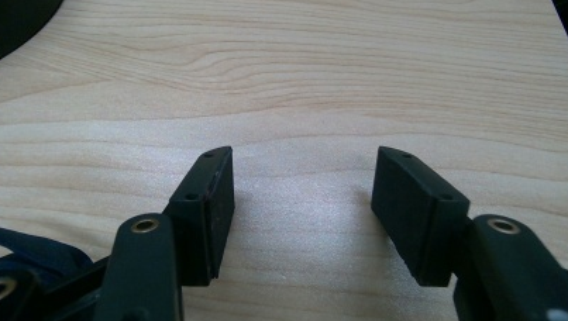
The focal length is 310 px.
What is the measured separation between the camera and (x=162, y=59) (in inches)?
5.68

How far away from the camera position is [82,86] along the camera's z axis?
13.5 cm

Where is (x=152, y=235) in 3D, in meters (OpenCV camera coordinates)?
(-0.026, 0.015, 0.061)

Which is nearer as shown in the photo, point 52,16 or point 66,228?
point 66,228

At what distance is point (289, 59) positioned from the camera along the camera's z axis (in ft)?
0.48

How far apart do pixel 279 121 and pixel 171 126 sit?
0.147 ft

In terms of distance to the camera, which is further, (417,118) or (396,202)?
(417,118)

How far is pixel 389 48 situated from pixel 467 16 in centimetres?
5.3

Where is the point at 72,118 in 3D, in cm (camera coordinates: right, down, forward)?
(-8.9, -1.8, 12.7)

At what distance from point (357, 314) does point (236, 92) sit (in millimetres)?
98

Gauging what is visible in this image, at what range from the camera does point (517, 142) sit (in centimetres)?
12.5

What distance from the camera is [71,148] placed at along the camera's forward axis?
0.12 m

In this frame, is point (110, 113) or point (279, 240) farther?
point (110, 113)

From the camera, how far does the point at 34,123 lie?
0.12m

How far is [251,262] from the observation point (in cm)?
10.0

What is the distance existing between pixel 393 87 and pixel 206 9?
4.18 inches

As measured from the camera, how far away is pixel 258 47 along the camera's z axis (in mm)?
149

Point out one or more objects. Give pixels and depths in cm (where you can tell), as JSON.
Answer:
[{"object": "tray", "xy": [13, 16], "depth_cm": 14.0}, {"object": "bow tie", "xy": [28, 251]}]
